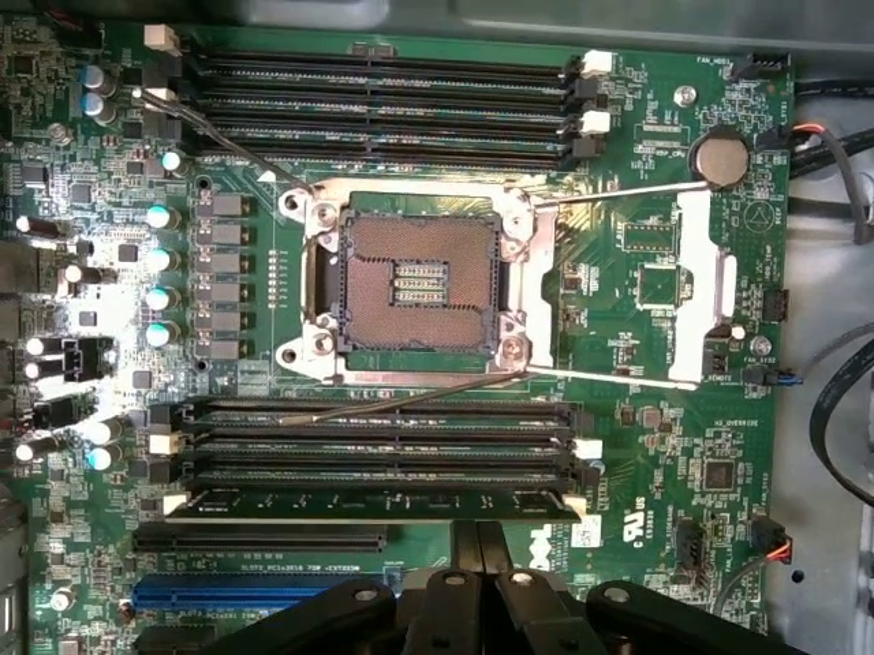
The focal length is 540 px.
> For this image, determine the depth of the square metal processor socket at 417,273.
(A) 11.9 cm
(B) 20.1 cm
(B) 20.1 cm
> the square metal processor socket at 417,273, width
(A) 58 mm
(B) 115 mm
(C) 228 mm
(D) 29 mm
(A) 58 mm
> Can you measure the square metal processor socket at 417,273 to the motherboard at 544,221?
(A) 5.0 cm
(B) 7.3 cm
(A) 5.0 cm
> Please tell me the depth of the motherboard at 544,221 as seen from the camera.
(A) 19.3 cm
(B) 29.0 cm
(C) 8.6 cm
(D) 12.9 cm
(A) 19.3 cm
